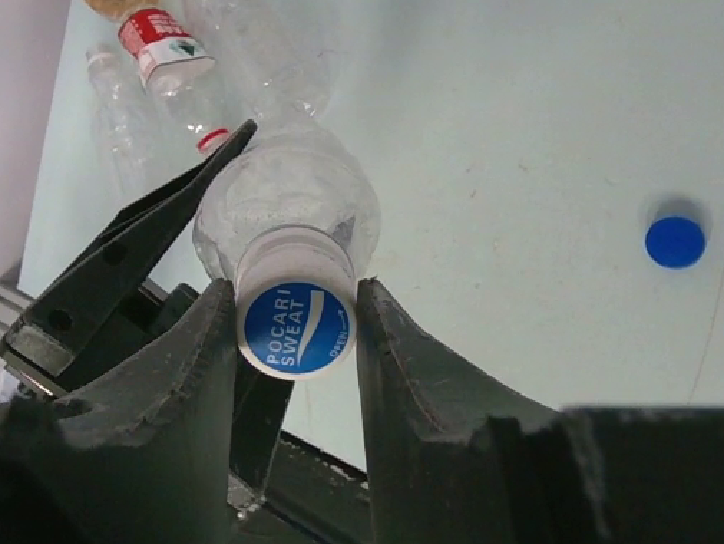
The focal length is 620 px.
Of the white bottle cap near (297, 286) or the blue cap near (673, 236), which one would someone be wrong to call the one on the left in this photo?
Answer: The blue cap.
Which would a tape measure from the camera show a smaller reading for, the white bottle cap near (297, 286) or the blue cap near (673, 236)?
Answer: The white bottle cap.
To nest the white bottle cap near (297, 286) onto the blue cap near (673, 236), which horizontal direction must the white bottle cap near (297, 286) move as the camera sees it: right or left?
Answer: Right.
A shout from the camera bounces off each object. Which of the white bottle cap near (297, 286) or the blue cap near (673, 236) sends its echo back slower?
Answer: The blue cap.
